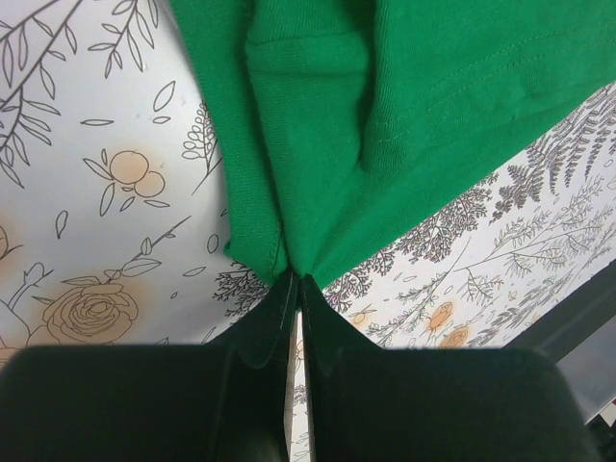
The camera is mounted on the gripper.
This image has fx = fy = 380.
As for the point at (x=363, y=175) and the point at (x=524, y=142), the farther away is the point at (x=524, y=142).
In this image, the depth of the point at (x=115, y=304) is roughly 12.4 centimeters.
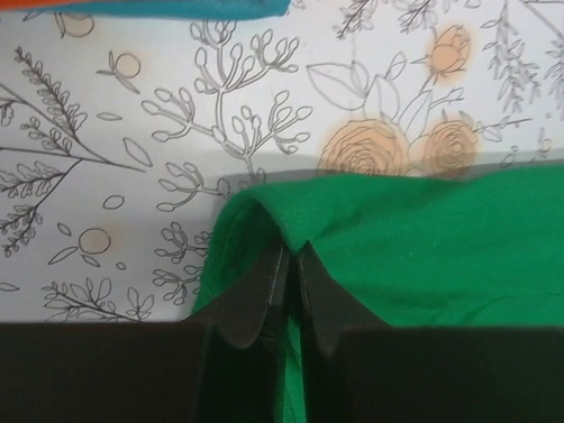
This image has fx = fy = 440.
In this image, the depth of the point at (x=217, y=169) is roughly 14.6 centimeters.
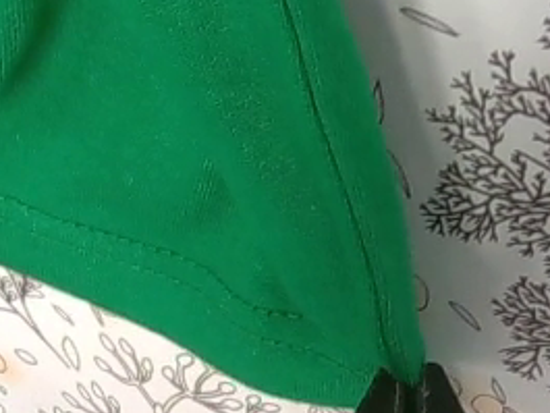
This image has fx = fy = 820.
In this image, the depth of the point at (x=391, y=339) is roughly 14.1 centimeters.
